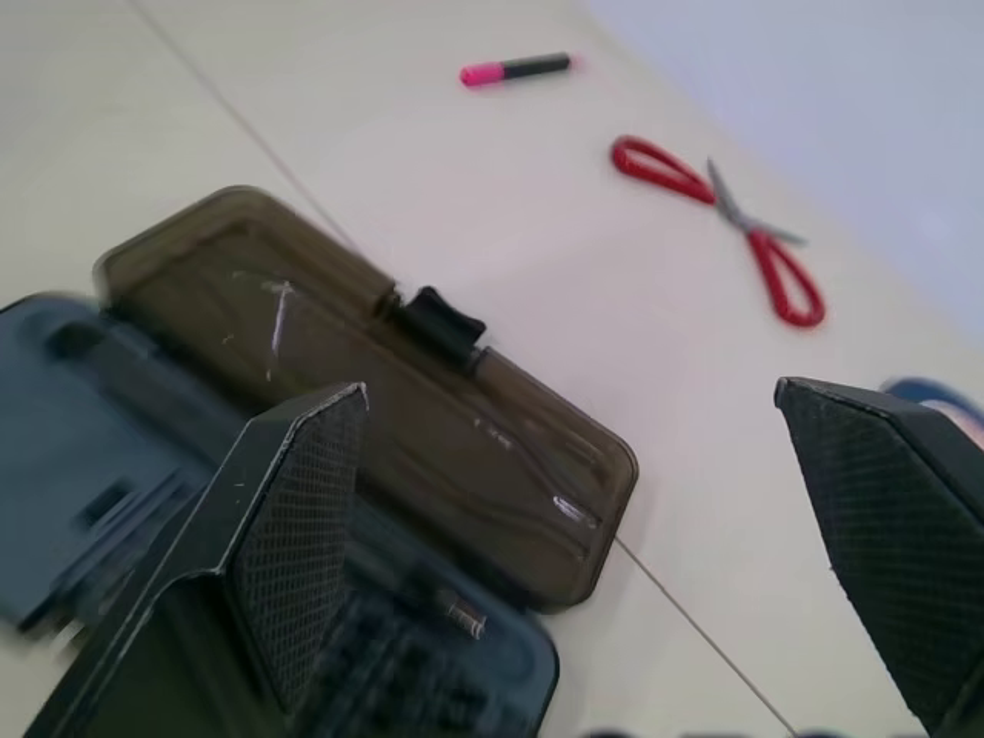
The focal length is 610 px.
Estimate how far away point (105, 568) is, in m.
0.15
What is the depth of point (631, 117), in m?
0.47
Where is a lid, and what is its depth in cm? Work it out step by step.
Location: (489, 462)
Edges: (166, 220), (610, 545)
Size in the image = √((610 - 166)² + (545 - 220)²) = 550 px
Actual size ≈ 20.9 cm
Distance from the camera = focal length × actual size / size in the image = 610 × 20.9 / 550 = 23.2 cm
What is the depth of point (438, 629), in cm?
17.1
